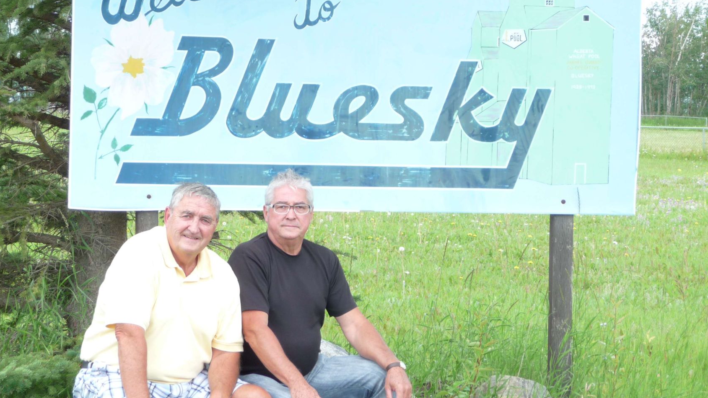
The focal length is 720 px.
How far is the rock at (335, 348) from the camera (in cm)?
426.6
